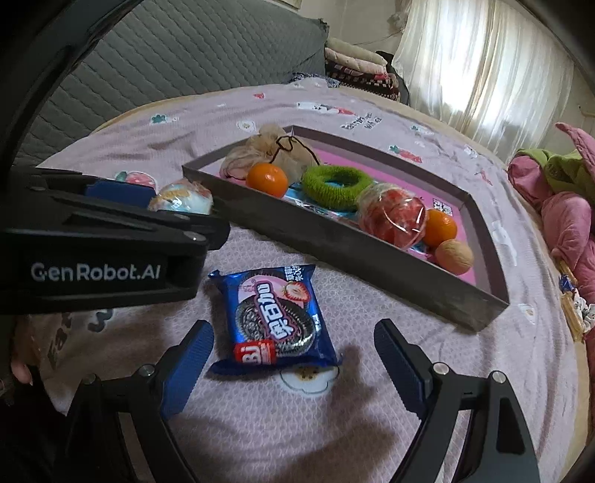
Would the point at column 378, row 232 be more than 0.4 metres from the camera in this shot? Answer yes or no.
no

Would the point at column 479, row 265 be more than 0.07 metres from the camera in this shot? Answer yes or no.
yes

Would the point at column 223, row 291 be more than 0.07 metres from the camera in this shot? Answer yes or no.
yes

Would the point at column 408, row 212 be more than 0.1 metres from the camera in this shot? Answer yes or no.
yes

